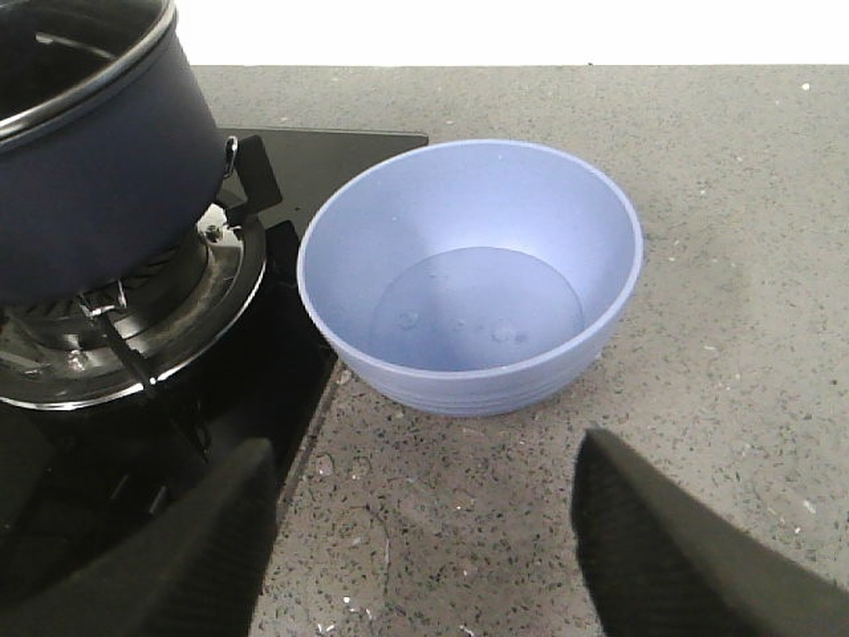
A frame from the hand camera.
To grasp the bowl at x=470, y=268, the jaws have to slide right.
The bowl lies ahead of the gripper tips, along the gripper axis, by 9.2 inches.
